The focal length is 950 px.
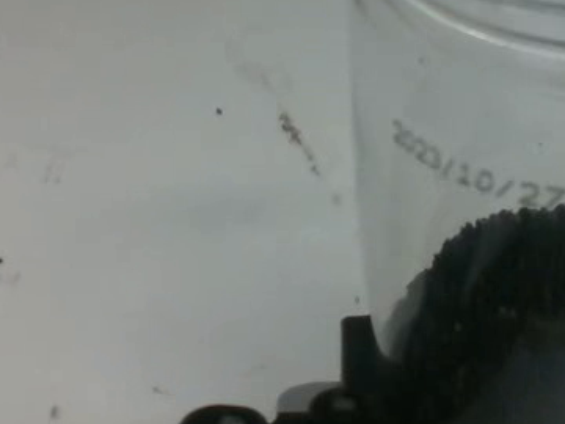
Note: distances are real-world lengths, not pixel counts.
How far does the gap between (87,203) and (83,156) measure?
2.6 cm

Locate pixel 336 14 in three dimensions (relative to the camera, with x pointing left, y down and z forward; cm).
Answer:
(-2.4, -8.7, 41.8)

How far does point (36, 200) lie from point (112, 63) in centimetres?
8.2

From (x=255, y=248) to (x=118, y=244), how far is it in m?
0.049

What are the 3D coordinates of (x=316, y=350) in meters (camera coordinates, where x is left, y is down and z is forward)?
(-0.010, 0.043, 0.293)

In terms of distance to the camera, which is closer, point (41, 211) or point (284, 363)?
point (284, 363)

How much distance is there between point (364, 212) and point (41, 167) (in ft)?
0.418

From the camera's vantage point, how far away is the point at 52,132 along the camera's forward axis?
0.383 meters

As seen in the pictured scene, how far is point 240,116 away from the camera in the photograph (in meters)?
0.377

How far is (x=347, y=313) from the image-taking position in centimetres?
30.2

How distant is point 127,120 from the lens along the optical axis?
1.260ft

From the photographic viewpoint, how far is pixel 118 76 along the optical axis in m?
0.405

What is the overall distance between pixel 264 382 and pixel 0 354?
0.086 m

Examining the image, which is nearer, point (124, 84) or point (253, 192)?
point (253, 192)

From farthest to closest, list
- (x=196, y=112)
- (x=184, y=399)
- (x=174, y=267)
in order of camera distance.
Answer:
(x=196, y=112) > (x=174, y=267) > (x=184, y=399)

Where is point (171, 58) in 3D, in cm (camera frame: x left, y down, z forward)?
(4.7, -6.6, 40.9)

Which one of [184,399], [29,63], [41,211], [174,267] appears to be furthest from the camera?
[29,63]

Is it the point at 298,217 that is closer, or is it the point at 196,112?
the point at 298,217

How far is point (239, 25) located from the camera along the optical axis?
16.58 inches

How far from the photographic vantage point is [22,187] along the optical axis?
363 mm

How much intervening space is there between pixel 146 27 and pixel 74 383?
7.43 inches

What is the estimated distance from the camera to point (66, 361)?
0.994 feet

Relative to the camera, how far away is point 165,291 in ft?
1.043
